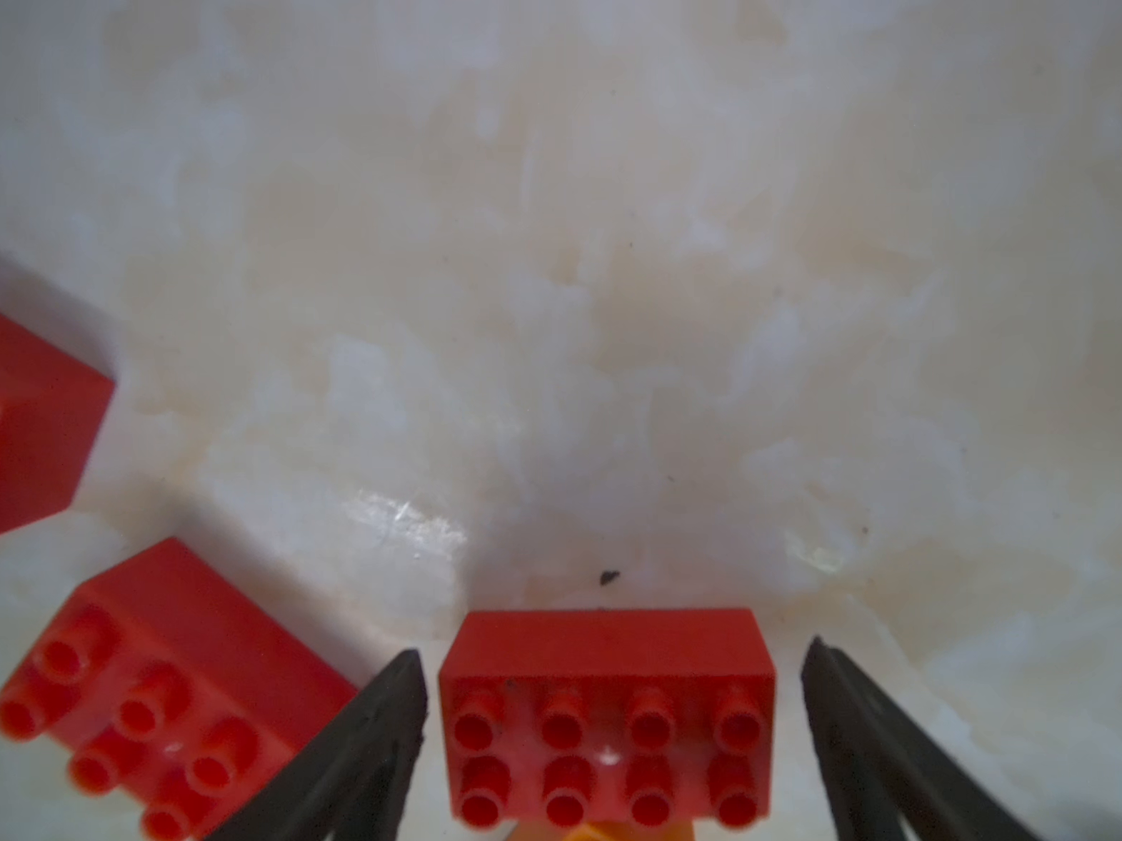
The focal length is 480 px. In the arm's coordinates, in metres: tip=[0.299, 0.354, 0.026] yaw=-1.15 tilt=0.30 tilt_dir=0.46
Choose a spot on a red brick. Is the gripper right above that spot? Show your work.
Red brick: at (607, 712)
Where the gripper would land: (623, 688)
Offset right in the image ≈ -0.002 m
Offset up in the image ≈ 0.000 m
Image right, in the arm's axes = (cos(yaw), sin(yaw)) = (cos(-1.15), sin(-1.15)) = (0.408, -0.913)
Image up, in the arm's axes = (-sin(yaw), cos(yaw)) = (0.913, 0.408)
Move = offset right · image right + offset up · image up = -0.002 · (0.408, -0.913) + 0.000 · (0.913, 0.408) = (-0.001, 0.002) m
Goal = tip + move = (0.299, 0.354) + (-0.001, 0.002) = (0.298, 0.356) m
Distance to move = √((-0.001)² + 0.002²) = 0.002 m
Lined up (within 0.02 m)? 0.002 < 0.02, so yes
